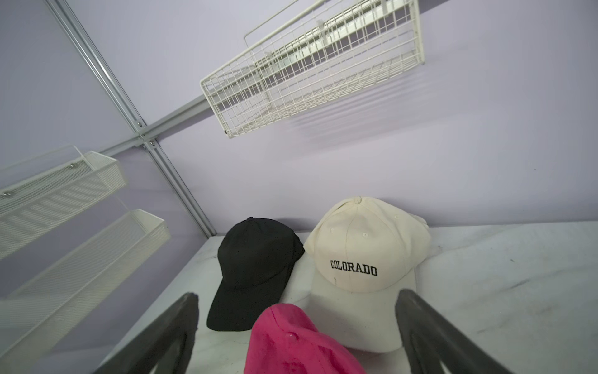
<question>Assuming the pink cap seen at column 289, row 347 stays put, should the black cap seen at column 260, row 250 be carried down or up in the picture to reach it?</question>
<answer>Down.</answer>
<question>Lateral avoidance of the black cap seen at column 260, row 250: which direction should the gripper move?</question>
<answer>Right.</answer>
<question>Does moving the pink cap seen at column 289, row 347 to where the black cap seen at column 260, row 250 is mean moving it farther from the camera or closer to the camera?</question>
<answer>Farther.</answer>
